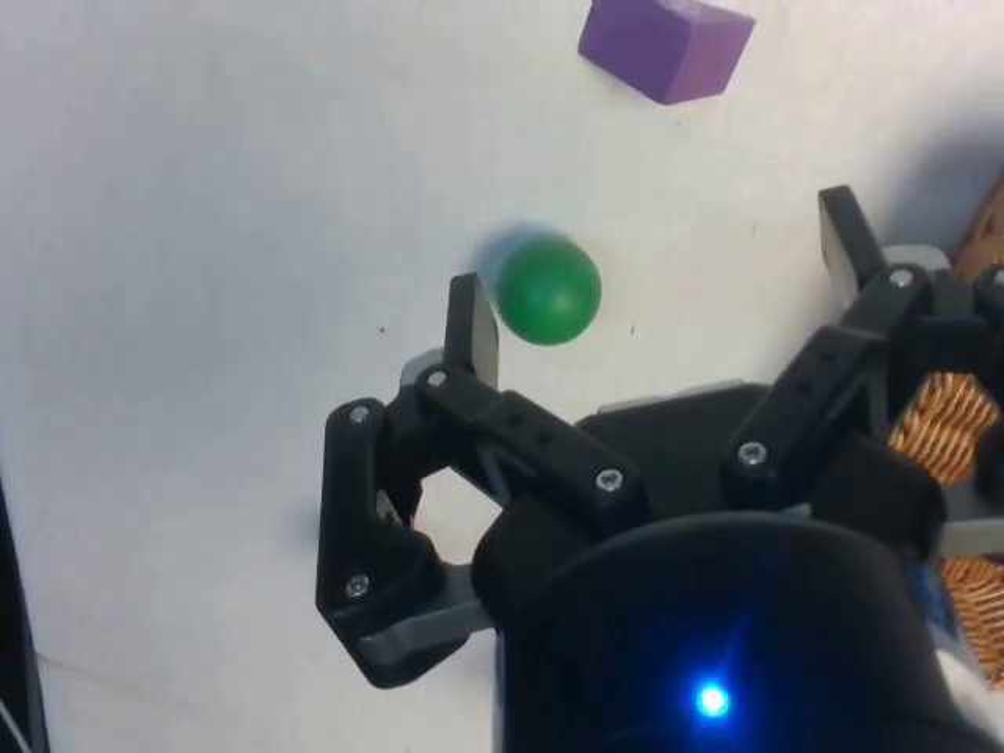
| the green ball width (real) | 4.2 cm |
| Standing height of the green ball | 4.1 cm |
